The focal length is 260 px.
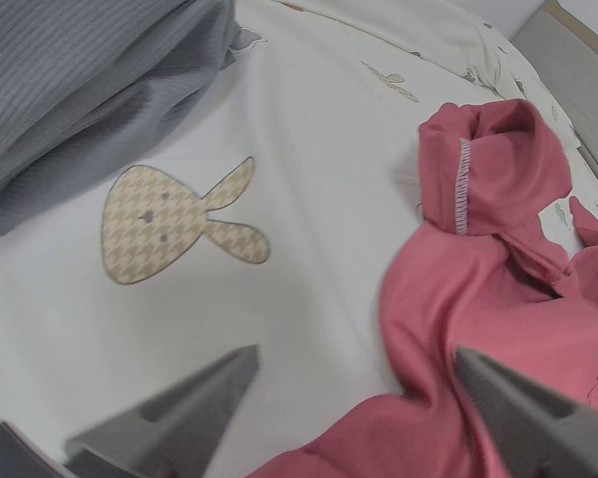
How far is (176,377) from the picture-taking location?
0.289ft

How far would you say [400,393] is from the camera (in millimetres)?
101

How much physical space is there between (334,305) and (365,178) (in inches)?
3.37

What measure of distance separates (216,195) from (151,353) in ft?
0.244

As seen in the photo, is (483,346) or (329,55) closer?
(483,346)

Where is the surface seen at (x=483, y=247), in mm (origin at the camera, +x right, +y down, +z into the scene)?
(100, 6, 118)

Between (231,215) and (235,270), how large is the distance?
27 mm

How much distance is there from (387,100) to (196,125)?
17.0 centimetres

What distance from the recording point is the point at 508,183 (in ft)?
0.314

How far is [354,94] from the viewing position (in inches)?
7.71

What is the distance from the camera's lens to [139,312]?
0.095 m

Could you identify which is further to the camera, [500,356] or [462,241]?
[462,241]

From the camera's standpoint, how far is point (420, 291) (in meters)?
0.111

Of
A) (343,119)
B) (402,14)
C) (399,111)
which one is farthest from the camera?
(402,14)

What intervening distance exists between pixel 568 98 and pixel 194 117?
4.389 feet

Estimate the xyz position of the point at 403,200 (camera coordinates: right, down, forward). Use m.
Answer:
(0.069, -0.026, 0.160)

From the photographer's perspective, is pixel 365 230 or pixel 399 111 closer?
pixel 365 230

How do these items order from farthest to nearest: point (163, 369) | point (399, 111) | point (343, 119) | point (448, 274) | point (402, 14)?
point (402, 14) → point (399, 111) → point (343, 119) → point (448, 274) → point (163, 369)

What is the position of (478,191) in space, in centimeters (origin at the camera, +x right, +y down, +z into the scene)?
(8.5, -2.2, 10.2)

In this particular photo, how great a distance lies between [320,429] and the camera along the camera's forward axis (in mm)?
89

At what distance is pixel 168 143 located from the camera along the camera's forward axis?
0.427ft

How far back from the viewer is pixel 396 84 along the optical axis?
9.67 inches

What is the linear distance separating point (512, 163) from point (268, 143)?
0.132m
